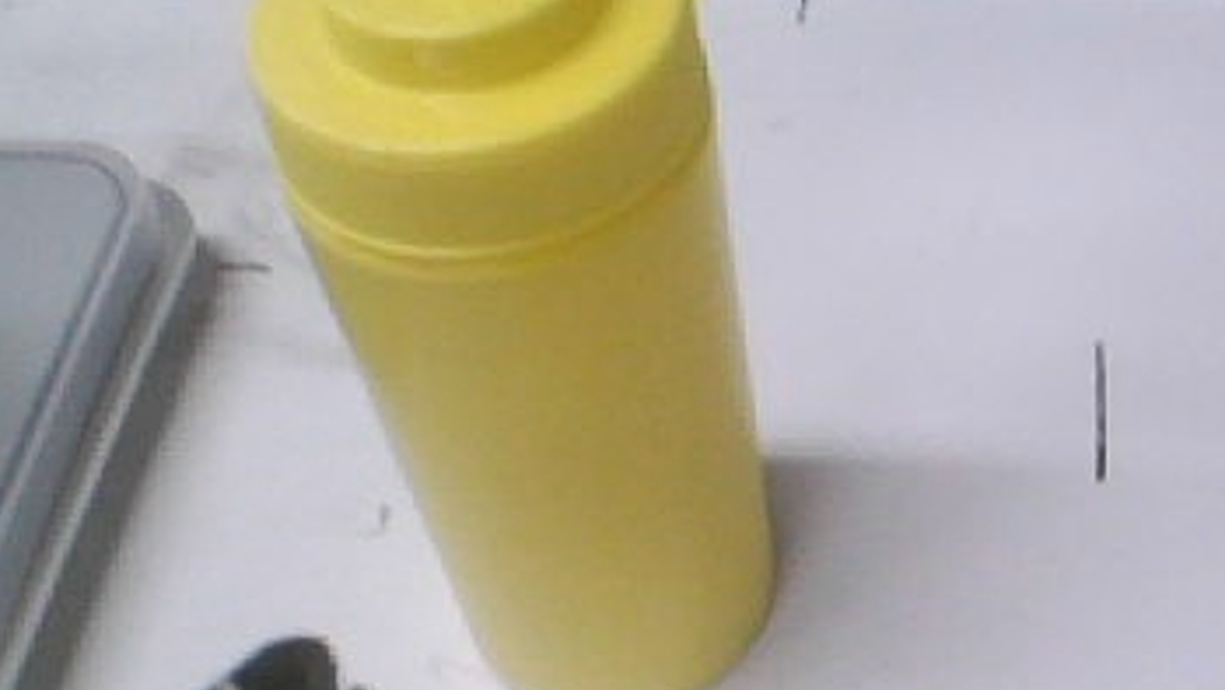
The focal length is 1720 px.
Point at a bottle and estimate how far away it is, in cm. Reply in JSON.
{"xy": [477, 57], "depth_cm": 21.6}
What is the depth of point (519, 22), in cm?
21.7
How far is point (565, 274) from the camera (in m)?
0.23
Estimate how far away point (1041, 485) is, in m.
0.37
